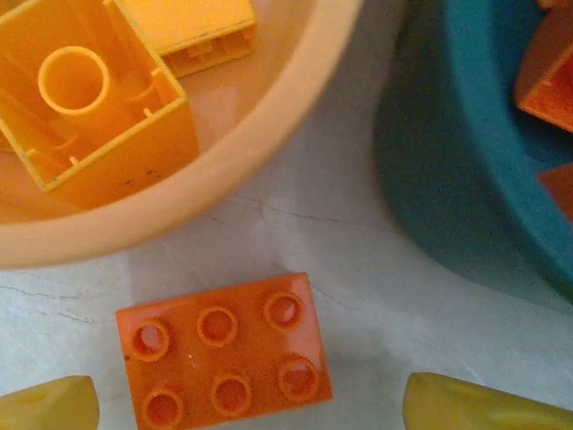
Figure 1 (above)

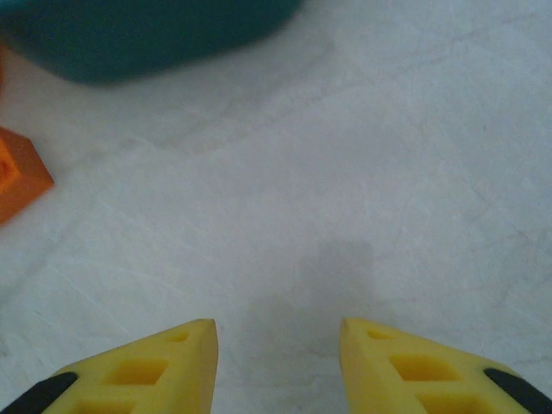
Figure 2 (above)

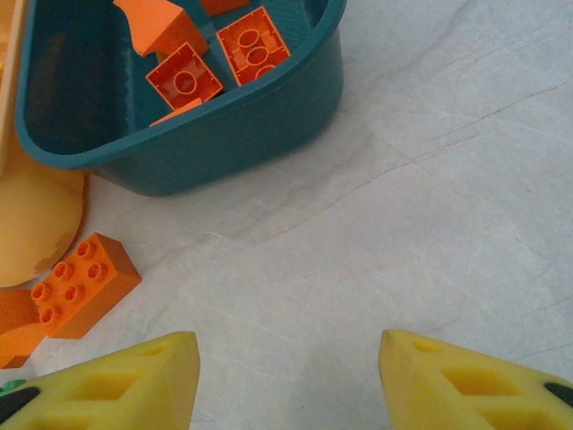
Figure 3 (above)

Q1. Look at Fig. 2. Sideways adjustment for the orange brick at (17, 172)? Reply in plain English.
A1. Roughly 11.1 cm left for the orange brick at (17, 172).

